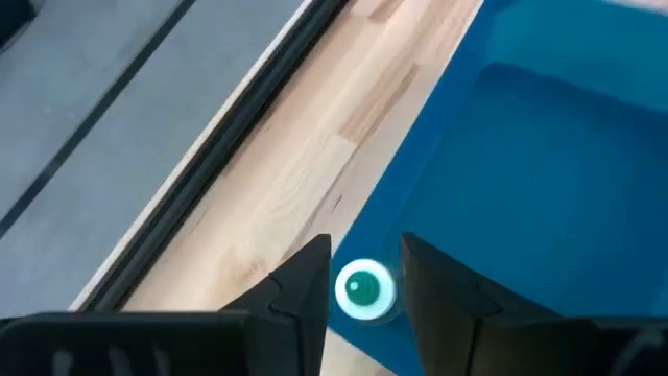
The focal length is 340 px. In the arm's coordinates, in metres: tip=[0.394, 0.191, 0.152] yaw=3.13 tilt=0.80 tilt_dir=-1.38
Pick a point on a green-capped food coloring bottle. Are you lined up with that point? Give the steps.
Green-capped food coloring bottle: pixel (364, 289)
Spot straight below the gripper: (380, 276)
Gap right in the picture ≈ -0.007 m
Gap up in the picture ≈ -0.005 m
Picture right, in the arm's axes = (cos(yaw), sin(yaw)) = (cos(3.13), sin(3.13)) = (-1.000, 0.012)
Picture up, in the arm's axes = (-sin(yaw), cos(yaw)) = (-0.012, -1.000)
Move = gap right * picture right + gap up * picture up = -0.007 * (-1.000, 0.012) + (-0.005) * (-0.012, -1.000) = (0.007, 0.005) m
Target = tip + move = (0.394, 0.191) + (0.007, 0.005) = (0.401, 0.196) m
Length of the move = sqrt(0.007^2 + 0.005^2) = 0.009 m
Lined up (within 0.02 m)? 0.009 < 0.02, so yes
